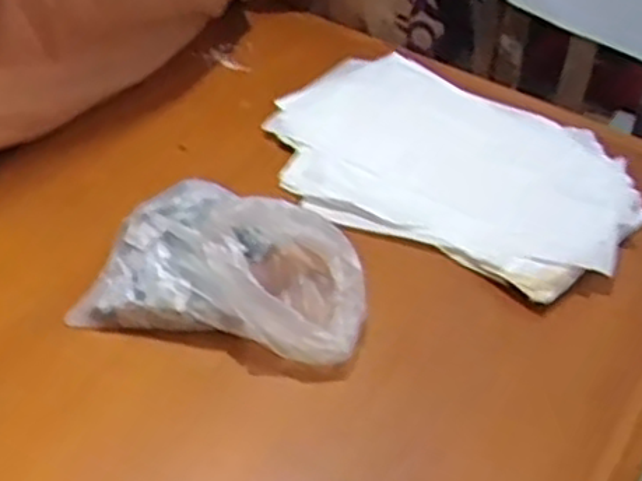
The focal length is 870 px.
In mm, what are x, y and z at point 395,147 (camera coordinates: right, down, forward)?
(89, -112, 1040)

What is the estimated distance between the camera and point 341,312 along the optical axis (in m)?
0.820

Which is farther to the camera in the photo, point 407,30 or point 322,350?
point 407,30

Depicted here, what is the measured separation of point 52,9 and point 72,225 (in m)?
0.244

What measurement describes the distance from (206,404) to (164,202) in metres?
0.216

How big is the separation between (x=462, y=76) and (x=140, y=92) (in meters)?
0.424

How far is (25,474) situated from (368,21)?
89.6 cm

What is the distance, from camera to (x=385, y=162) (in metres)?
1.032

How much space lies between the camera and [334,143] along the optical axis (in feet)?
3.527

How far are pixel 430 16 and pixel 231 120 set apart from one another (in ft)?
3.906

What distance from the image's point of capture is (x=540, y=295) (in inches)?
34.80

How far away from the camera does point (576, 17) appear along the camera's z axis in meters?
1.376

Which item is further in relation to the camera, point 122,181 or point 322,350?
point 122,181

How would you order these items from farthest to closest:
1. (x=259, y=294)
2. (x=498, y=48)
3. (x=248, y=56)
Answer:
(x=498, y=48) > (x=248, y=56) > (x=259, y=294)

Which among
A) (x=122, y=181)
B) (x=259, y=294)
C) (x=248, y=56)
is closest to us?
(x=259, y=294)

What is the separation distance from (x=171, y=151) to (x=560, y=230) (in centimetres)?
47.8

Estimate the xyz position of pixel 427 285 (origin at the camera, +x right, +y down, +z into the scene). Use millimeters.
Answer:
(110, 47, 898)

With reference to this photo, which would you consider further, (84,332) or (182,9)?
(182,9)

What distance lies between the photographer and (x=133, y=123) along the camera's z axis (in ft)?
3.569

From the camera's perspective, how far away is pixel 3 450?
76.1cm

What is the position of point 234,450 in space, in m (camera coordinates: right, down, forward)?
(-0.076, 0.185, 0.766)

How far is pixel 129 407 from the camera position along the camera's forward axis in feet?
2.588

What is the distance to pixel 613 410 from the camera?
2.620 feet
